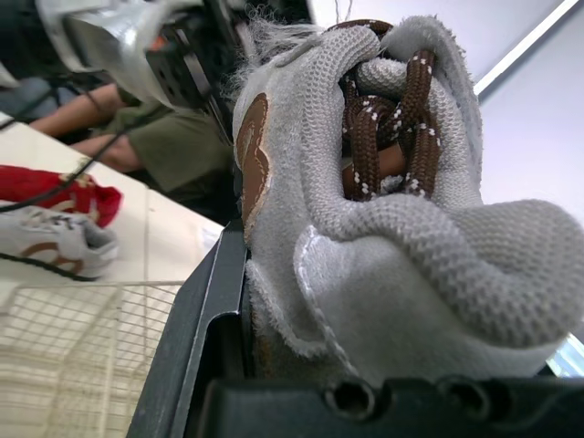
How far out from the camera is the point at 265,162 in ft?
0.254

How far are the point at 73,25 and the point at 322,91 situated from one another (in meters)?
0.246

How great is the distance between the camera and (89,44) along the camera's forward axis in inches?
9.32

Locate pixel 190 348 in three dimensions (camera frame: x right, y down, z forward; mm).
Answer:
(-17, 21, 60)

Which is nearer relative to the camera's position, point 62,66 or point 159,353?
point 159,353

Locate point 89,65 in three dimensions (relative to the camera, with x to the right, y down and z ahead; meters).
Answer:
(-0.144, -0.112, 0.250)

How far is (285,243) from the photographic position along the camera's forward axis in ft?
0.219

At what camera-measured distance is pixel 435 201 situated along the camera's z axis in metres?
0.068

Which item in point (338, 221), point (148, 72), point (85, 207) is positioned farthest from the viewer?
point (85, 207)

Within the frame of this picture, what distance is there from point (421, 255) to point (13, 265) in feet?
1.429

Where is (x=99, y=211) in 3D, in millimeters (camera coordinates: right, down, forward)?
(-258, -15, 472)

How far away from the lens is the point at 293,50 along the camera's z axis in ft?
0.278

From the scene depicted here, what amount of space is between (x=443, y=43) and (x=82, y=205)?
0.481 metres

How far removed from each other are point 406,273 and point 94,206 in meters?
0.490

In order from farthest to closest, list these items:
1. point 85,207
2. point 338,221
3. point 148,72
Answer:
point 85,207 → point 148,72 → point 338,221

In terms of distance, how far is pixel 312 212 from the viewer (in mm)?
63

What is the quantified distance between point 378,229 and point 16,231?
423mm

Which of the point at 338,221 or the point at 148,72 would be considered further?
the point at 148,72

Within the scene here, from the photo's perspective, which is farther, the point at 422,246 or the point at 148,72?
the point at 148,72

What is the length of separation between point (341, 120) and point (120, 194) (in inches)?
19.86

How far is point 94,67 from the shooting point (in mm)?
249

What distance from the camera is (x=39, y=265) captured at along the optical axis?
38.2 cm

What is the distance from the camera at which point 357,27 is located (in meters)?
0.076
